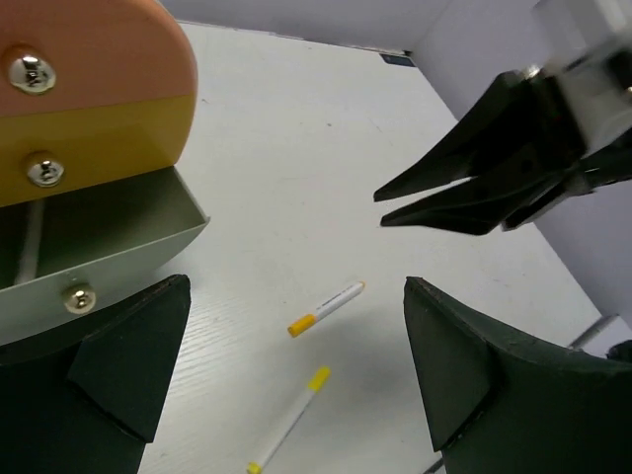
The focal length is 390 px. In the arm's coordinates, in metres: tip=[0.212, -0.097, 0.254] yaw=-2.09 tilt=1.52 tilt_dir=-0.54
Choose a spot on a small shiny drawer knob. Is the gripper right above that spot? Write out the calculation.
Small shiny drawer knob: pixel (80, 298)
Spot straight below the gripper: (175, 412)
Offset right in the image ≈ -0.093 m
Offset up in the image ≈ 0.056 m
Image right, in the arm's axes = (cos(yaw), sin(yaw)) = (cos(-2.09), sin(-2.09)) = (-0.496, -0.868)
Image up, in the arm's axes = (-sin(yaw), cos(yaw)) = (0.868, -0.496)
Move = offset right · image right + offset up · image up = -0.093 · (-0.496, -0.868) + 0.056 · (0.868, -0.496) = (0.095, 0.053) m
New position = tip + move = (0.212, -0.097) + (0.095, 0.053) = (0.307, -0.044) m
Distance to move = √(0.095² + 0.053²) = 0.109 m
Lined up (within 0.02 m)? 0.109 ≥ 0.02, so no
